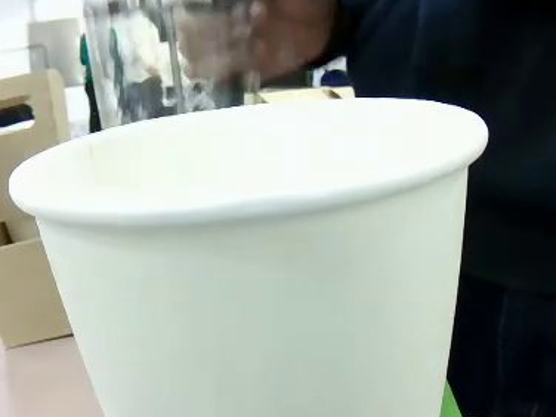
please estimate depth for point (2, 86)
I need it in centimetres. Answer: 44.1 cm
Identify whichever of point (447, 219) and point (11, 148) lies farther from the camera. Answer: Point (11, 148)
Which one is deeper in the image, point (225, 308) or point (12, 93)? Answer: Point (12, 93)
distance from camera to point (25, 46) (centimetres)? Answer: 554.6 cm
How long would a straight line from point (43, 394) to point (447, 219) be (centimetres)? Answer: 36.3 cm
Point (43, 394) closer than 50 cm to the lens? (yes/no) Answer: Yes
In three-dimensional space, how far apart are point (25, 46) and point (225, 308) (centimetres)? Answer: 646.4 cm
